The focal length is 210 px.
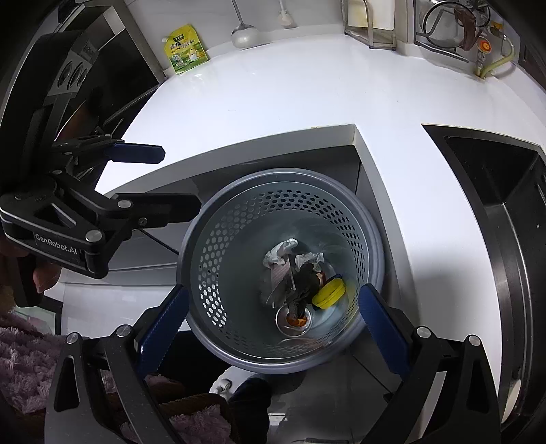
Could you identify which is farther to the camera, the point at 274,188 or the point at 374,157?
the point at 274,188

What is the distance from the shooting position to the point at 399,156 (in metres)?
0.182

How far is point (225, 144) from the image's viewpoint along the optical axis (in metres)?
0.245

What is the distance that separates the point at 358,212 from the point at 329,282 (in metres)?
0.220

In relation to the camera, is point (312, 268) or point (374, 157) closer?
point (374, 157)

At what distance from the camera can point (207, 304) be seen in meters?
0.286

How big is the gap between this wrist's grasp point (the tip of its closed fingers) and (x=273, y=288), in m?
0.331

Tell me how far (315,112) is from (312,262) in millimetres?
299

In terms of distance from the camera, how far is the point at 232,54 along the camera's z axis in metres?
0.483

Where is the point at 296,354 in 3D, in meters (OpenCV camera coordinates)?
(0.025, 0.140, 0.213)

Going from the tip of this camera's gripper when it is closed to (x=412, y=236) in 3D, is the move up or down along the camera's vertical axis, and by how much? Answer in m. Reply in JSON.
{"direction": "up", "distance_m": 0.034}

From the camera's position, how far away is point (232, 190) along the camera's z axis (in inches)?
11.92

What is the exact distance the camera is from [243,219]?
1.166 ft

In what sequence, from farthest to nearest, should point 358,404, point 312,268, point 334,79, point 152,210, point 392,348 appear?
1. point 358,404
2. point 312,268
3. point 334,79
4. point 152,210
5. point 392,348

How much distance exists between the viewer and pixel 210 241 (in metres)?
0.322

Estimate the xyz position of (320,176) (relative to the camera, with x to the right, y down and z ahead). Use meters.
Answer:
(0.061, -0.074, 0.267)

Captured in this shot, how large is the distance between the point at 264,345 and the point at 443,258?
0.257m

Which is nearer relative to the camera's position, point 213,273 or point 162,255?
point 213,273

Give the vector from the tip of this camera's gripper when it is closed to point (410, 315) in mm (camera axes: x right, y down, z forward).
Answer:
(108, 30, 4)

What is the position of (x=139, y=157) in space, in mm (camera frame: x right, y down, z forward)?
(-125, -70, 156)

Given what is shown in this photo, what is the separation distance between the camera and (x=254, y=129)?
24.6cm

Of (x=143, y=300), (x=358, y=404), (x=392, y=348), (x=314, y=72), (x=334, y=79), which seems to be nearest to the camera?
(x=392, y=348)

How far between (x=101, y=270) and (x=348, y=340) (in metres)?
0.211

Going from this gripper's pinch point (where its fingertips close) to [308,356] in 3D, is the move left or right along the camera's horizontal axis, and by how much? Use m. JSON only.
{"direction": "right", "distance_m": 0.034}

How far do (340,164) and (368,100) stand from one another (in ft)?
0.365

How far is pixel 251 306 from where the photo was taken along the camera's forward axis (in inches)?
16.55

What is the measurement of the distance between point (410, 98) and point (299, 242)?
1.200ft
